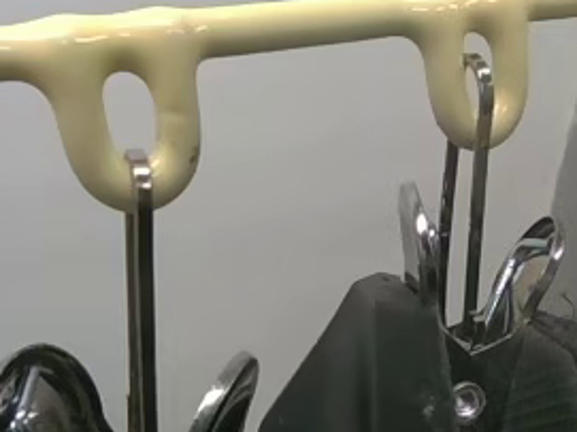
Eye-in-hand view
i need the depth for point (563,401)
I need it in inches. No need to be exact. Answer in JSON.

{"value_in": 3}

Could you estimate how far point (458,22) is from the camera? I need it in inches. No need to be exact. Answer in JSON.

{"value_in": 4}

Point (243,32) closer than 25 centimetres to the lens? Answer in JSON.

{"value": true}

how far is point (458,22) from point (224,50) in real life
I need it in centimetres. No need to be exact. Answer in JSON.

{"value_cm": 3}

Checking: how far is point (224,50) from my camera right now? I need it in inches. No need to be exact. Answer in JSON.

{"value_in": 4}

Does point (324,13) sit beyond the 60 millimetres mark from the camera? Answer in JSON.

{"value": true}

